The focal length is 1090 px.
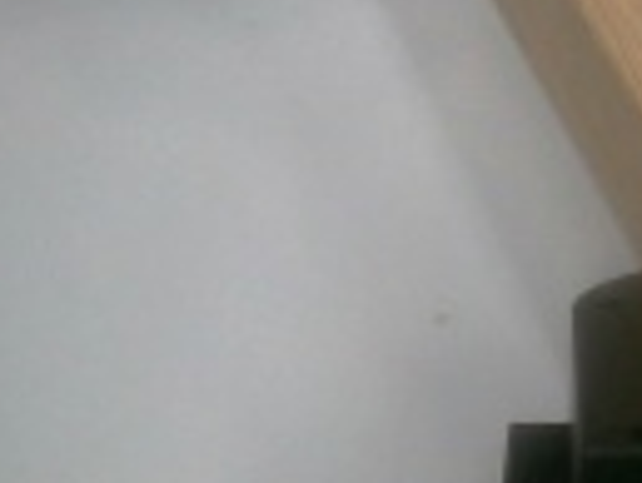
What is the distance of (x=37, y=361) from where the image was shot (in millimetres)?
135

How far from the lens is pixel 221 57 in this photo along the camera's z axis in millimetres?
154

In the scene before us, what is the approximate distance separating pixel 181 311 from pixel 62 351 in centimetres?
1.4

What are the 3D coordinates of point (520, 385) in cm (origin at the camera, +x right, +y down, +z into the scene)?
(2.3, 1.7, 12.3)

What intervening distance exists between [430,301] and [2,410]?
5.0 centimetres

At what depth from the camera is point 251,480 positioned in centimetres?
12.3

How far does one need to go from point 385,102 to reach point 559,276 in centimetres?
3.5

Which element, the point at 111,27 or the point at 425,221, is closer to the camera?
the point at 425,221

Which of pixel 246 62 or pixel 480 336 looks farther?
pixel 246 62

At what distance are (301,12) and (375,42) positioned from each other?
0.039 feet

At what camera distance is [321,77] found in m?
0.150

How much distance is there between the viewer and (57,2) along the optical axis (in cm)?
16.3

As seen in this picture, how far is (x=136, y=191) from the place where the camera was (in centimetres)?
14.5

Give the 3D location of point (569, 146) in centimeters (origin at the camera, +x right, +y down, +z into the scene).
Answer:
(3.2, -1.2, 13.8)

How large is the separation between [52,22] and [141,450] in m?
0.066

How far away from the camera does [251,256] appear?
0.137m

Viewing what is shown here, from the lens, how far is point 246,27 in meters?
0.156

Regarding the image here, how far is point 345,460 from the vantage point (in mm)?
122

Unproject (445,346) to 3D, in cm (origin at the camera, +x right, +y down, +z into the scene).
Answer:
(1.5, 1.2, 12.7)
